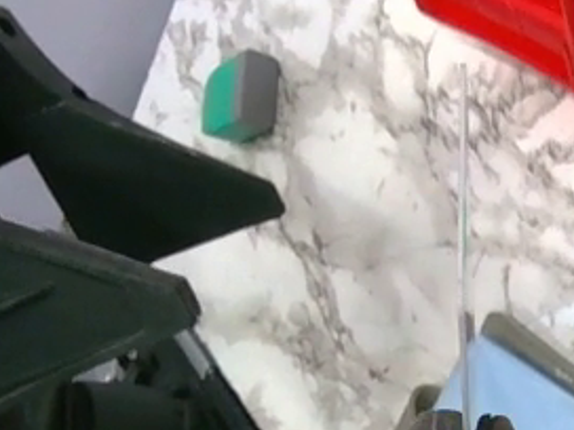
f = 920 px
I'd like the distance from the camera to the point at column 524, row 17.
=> ~31.2 cm.
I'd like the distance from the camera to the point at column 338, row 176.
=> ~46.8 cm.
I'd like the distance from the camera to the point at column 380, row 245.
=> ~42.7 cm.
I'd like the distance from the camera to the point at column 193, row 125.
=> ~62.4 cm.
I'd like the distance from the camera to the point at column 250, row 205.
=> ~33.8 cm.
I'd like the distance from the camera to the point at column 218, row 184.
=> ~33.8 cm.
